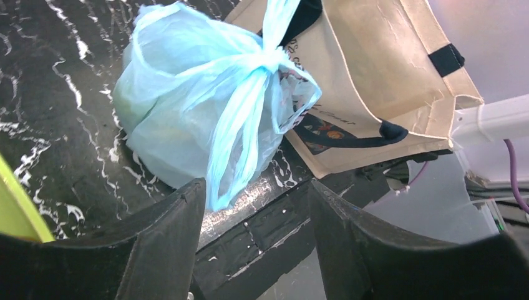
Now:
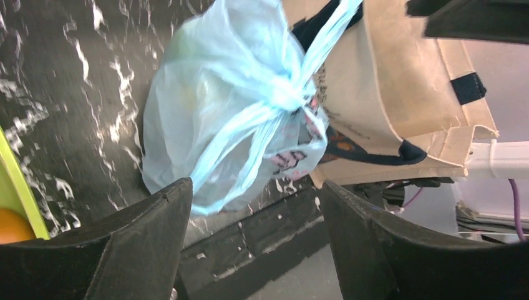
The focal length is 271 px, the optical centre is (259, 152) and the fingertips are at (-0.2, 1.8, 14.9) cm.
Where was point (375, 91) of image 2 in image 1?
[347, 78]
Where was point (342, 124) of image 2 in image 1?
[325, 113]
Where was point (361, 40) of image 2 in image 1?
[326, 31]
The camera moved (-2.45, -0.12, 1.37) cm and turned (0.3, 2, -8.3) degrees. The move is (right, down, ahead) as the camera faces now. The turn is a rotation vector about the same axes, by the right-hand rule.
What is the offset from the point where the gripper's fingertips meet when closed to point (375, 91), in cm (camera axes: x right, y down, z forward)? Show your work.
Same point in image 1: (347, 78)
Lens distortion: small
With the camera's turn undone = (347, 78) rotated by (-0.3, -2, 8.3) degrees = (346, 93)
Disparity in x = 346 - 375 = -29 px
Pixels from centre = 346 - 259 = 87 px
Depth = (focal length * move right - pixels from centre * move ahead) / disparity = (271 * (-2.45) - 87 * 1.37) / (-29) = (-663.95 - 119.19) / (-29) = -783.14 / (-29) = 27.0 cm
Right of the camera = (x - centre x) * depth / focal length = (375 - 259) * 27.0 / 271 = 11.6 cm
Down from the camera = (y - centre y) * depth / focal length = (91 - 152) * 27.0 / 271 = -6.1 cm
Offset = (right, down, depth) - fingertips = (11.6, -6.1, 27.0) - (-0.2, 1.8, 14.9) = (11.8, -7.9, 12.1) cm
Between the fingers? no
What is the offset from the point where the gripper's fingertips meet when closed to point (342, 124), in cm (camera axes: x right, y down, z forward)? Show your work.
Same point in image 1: (325, 113)
Lens distortion: small
With the camera's turn undone = (325, 113) rotated by (-0.3, -2, 8.3) degrees = (320, 124)
Disparity in x = 320 - 342 = -22 px
Pixels from centre = 320 - 259 = 61 px
Depth = (focal length * move right - pixels from centre * move ahead) / disparity = (271 * (-2.45) - 61 * 1.37) / (-22) = (-663.95 - 83.57) / (-22) = -747.52 / (-22) = 34.0 cm
Right of the camera = (x - centre x) * depth / focal length = (342 - 259) * 34.0 / 271 = 10.4 cm
Down from the camera = (y - centre y) * depth / focal length = (124 - 152) * 34.0 / 271 = -3.5 cm
Offset = (right, down, depth) - fingertips = (10.4, -3.5, 34.0) - (-0.2, 1.8, 14.9) = (10.6, -5.3, 19.1) cm
Between the fingers? no
